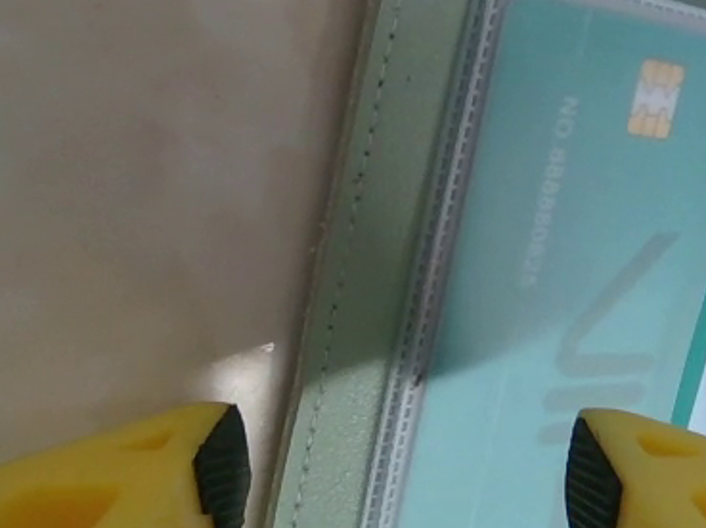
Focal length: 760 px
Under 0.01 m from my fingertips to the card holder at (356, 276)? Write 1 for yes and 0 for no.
0
